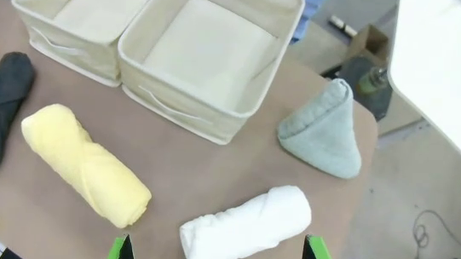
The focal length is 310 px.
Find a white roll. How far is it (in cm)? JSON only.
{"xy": [221, 238], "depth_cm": 44.5}
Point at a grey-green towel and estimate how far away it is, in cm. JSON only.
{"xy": [318, 135], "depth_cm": 47.3}
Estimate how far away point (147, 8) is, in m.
0.429
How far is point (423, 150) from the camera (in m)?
1.824
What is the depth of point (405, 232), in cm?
166.5
